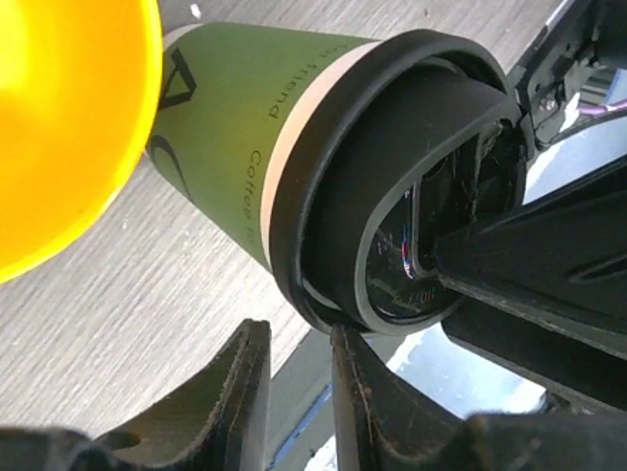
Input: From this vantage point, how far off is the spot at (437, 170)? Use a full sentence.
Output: The depth at the spot at (437, 170) is 14.3 cm.
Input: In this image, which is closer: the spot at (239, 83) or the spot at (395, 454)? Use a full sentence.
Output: Of the spot at (239, 83) and the spot at (395, 454), the shallower in depth is the spot at (395, 454).
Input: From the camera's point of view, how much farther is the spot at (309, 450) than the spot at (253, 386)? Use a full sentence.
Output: The spot at (309, 450) sits deeper in the scene than the spot at (253, 386), by 29.2 cm.
